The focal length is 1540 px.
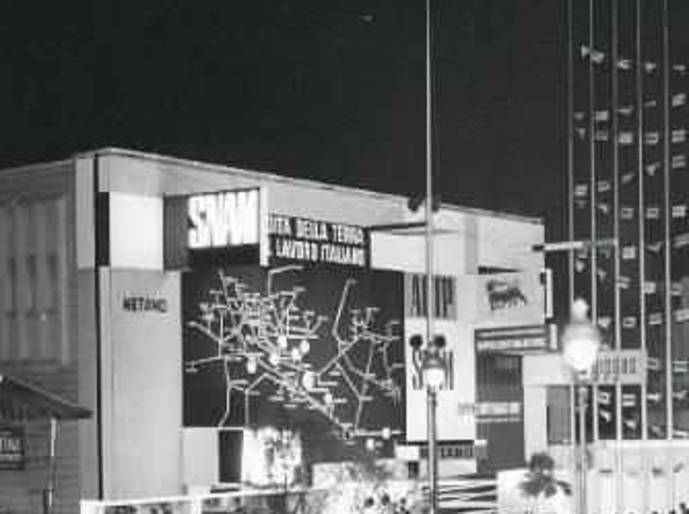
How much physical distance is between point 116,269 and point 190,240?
208cm

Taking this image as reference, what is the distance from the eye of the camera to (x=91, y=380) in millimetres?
39909

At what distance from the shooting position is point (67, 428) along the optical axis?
1578 inches

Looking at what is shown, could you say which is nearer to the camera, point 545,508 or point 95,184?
point 95,184

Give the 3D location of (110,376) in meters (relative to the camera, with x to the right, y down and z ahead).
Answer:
(-6.00, 3.07, 40.00)

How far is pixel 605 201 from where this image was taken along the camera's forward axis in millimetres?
50125

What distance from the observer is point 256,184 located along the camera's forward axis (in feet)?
146

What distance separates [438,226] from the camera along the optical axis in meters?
50.9

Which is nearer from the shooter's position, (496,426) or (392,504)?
(392,504)

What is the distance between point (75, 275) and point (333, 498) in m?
9.73

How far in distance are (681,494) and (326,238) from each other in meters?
16.1

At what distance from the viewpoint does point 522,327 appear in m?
51.0

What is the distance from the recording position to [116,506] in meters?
40.0

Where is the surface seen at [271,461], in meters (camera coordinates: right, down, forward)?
(-1.90, 5.31, 40.22)

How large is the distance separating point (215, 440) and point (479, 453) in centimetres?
1261

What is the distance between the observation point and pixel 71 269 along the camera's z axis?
4071 centimetres

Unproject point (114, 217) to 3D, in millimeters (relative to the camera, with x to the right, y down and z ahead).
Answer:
(-5956, -1018, 40439)

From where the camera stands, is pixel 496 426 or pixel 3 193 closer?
pixel 3 193

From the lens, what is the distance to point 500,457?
53472mm

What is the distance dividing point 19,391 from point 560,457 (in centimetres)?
2313

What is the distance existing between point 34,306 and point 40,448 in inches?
153
